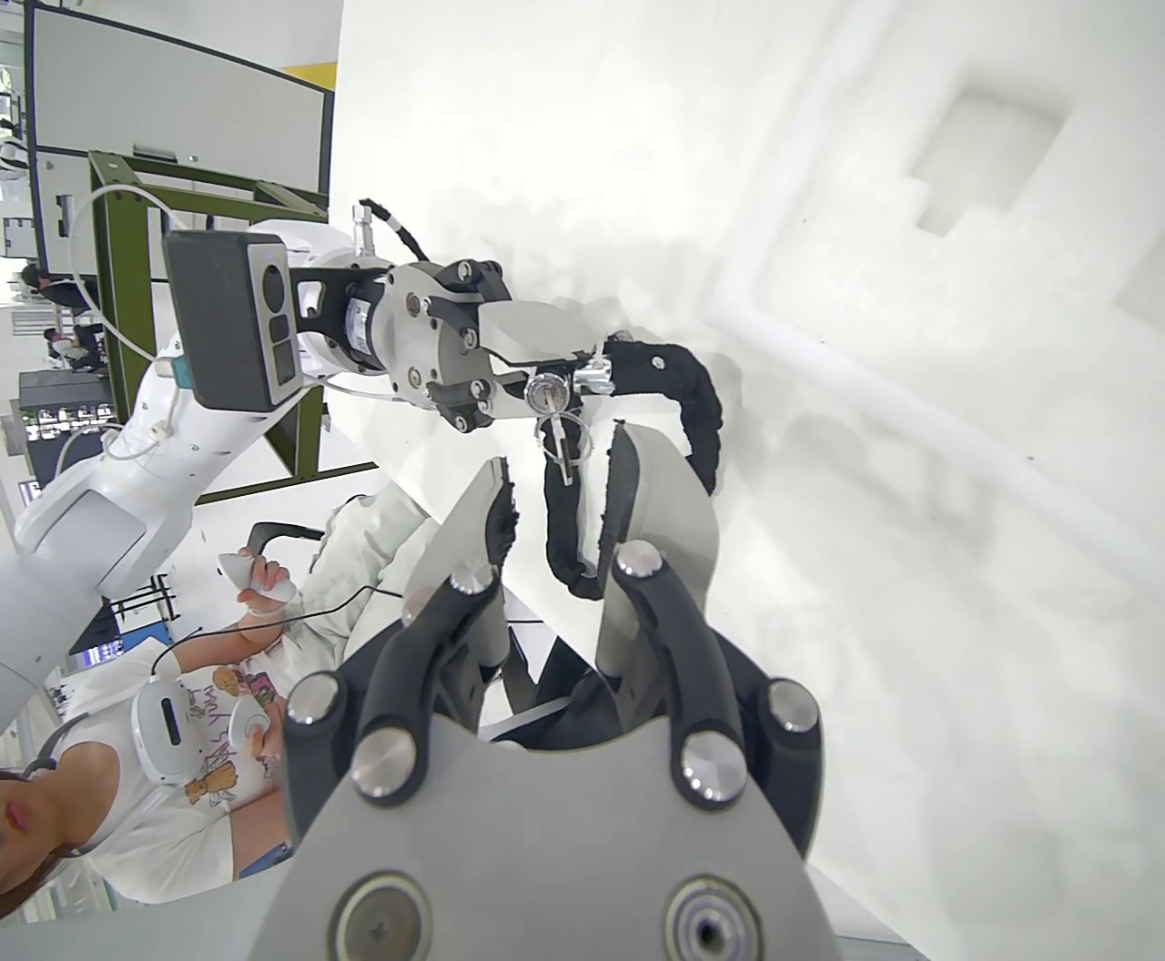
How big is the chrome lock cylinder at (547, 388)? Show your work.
Actual size ~ 2.1 cm
Opposite edges: (547, 373), (547, 418)
Apparent size = 418 - 373 = 45 px
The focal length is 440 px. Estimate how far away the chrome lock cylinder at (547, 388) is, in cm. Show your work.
Distance from the camera = focal length * actual size / apparent size = 440 * 2.1 / 45 = 20.5 cm
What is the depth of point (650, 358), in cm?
20.8
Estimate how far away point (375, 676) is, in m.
0.071
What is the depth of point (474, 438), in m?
0.427
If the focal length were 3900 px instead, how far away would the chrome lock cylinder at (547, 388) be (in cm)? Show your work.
Distance from the camera = focal length * actual size / apparent size = 3900 * 2.1 / 45 = 182.0 cm
